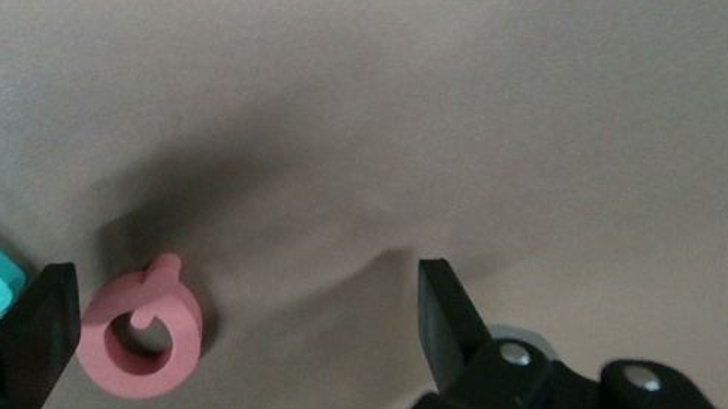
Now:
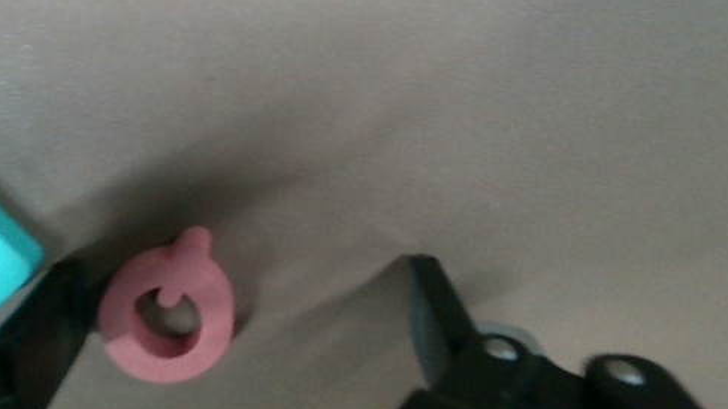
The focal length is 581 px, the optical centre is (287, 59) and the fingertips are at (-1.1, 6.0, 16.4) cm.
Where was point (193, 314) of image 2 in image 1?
[165, 334]
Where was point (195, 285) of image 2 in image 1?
[165, 309]
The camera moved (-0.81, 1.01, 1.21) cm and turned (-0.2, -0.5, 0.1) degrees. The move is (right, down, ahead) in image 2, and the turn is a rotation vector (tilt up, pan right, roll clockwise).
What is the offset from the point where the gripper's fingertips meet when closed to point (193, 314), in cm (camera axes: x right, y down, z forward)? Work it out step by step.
Same point in image 1: (165, 334)
Lens distortion: small
With the camera's turn undone = (165, 334) rotated by (0.2, 0.5, -0.1) degrees = (171, 331)
Shift in x = 171 - 193 = -22 px
Pixels from centre = 171 - 287 = -116 px
Depth = (focal length × move right - pixels from centre × move ahead) / shift = (581 × (-0.81) - (-116) × 1.21) / (-22) = (-470.61 - (-140.36)) / (-22) = -330.25 / (-22) = 15.0 cm
Right of the camera = (x - centre x) × depth / focal length = (193 - 287) × 15.0 / 581 = -2.4 cm
Down from the camera = (y - centre y) × depth / focal length = (314 - 59) × 15.0 / 581 = 6.6 cm
Offset = (right, down, depth) - fingertips = (-2.4, 6.6, 15.0) - (-1.1, 6.0, 16.4) = (-1.3, 0.6, -1.4) cm
Between the fingers? yes
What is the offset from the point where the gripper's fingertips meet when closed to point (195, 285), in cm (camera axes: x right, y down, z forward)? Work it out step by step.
Same point in image 1: (165, 309)
Lens distortion: small
With the camera's turn undone = (165, 309) rotated by (0.2, 0.5, -0.1) degrees = (171, 306)
Shift in x = 171 - 195 = -24 px
Pixels from centre = 171 - 287 = -116 px
Depth = (focal length × move right - pixels from centre × move ahead) / shift = (581 × (-0.81) - (-116) × 1.21) / (-24) = (-470.61 - (-140.36)) / (-24) = -330.25 / (-24) = 13.8 cm
Right of the camera = (x - centre x) × depth / focal length = (195 - 287) × 13.8 / 581 = -2.2 cm
Down from the camera = (y - centre y) × depth / focal length = (285 - 59) × 13.8 / 581 = 5.4 cm
Offset = (right, down, depth) - fingertips = (-2.2, 5.4, 13.8) - (-1.1, 6.0, 16.4) = (-1.1, -0.6, -2.6) cm
Between the fingers? yes
